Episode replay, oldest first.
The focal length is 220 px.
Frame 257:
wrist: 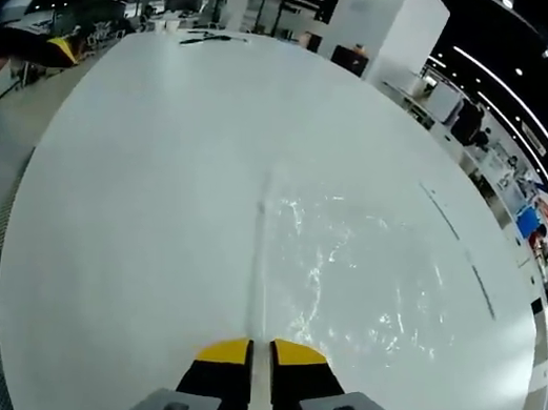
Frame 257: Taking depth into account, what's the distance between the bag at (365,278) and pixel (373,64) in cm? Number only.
274.4
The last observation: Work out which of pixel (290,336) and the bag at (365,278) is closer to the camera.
pixel (290,336)
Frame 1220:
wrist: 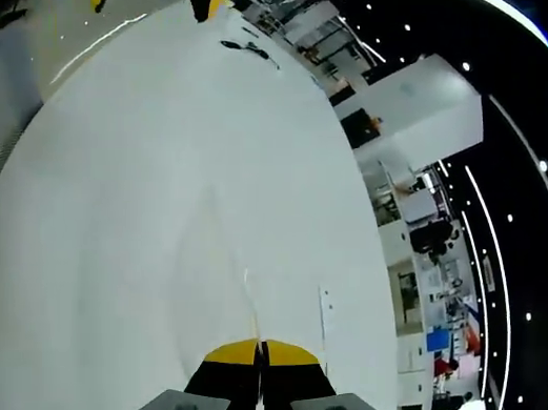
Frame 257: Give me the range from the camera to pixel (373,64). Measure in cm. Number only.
201.7
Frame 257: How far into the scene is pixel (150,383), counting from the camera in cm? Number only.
7.8
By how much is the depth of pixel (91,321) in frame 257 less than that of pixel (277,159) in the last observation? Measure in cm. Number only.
43.9
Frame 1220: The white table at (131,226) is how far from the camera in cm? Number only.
22.1
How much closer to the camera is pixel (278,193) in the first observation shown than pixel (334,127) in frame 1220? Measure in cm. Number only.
94.0
